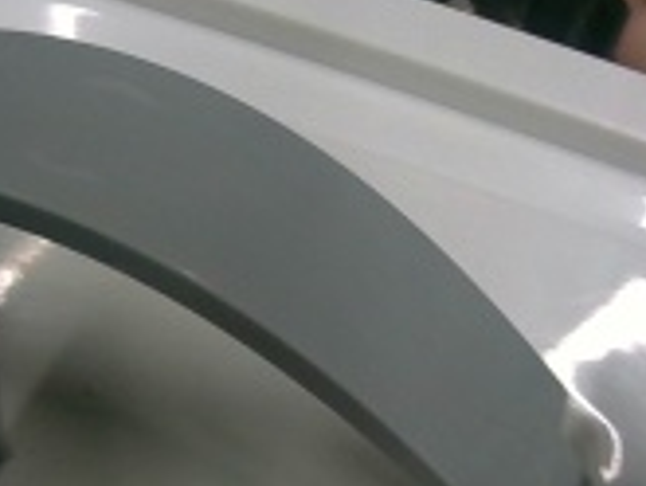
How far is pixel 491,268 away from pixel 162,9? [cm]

7.5 cm

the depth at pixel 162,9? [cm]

15.6 cm

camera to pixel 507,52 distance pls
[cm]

15.5 cm

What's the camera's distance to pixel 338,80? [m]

0.155 m

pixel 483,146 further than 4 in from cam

yes

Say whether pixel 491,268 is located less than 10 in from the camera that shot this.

yes

